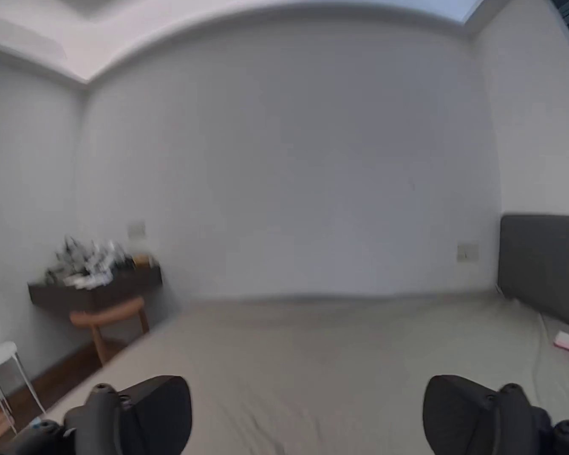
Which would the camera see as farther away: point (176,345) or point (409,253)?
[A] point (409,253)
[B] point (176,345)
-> A
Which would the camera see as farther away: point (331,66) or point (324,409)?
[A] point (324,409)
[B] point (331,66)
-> B
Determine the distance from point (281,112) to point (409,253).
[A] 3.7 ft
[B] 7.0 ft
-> A
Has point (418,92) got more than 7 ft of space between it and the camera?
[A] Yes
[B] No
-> B
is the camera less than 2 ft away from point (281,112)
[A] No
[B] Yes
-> A
